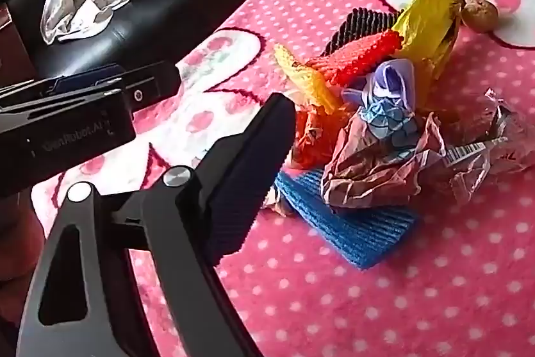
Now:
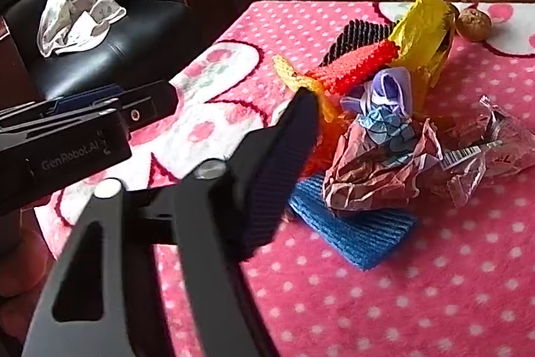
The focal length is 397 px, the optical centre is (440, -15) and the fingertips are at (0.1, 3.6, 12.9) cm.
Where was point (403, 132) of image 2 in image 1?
[406, 127]
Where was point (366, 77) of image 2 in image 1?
[369, 69]
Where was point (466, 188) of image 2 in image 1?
[469, 185]
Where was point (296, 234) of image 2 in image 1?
[294, 229]
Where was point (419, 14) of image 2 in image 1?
[425, 3]
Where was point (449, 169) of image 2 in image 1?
[452, 166]
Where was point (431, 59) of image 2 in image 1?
[436, 51]
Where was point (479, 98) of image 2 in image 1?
[485, 91]
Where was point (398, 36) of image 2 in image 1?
[402, 26]
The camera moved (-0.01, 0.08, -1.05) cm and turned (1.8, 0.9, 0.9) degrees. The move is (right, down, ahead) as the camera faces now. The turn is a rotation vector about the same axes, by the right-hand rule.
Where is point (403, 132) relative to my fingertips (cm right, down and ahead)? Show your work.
In image 1: (406, 127)
Lens distortion: too large to triangulate
Estimated depth ~ 24.4 cm
Right of the camera ~ -2.4 cm
Down from the camera ~ 9.6 cm
From the fingertips = (right, down, depth) - fingertips = (-2.4, 9.6, 24.4) - (0.1, 3.6, 12.9) = (-2.5, 6.0, 11.5) cm
Would closing now pinch that exact spot? no
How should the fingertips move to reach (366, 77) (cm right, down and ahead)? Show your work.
In image 1: (369, 69)
Lens distortion: small
With the camera's turn undone = (369, 69) rotated by (-1.8, -0.9, -0.9) degrees = (363, 84)
Shift in y = 84 - 77 = 7 px, too small to triangulate
Estimated depth ~ 28.1 cm
Right of the camera ~ -5.4 cm
Down from the camera ~ 6.7 cm
From the fingertips = (right, down, depth) - fingertips = (-5.4, 6.7, 28.1) - (0.1, 3.6, 12.9) = (-5.5, 3.1, 15.2) cm
Would closing now pinch that exact spot? no
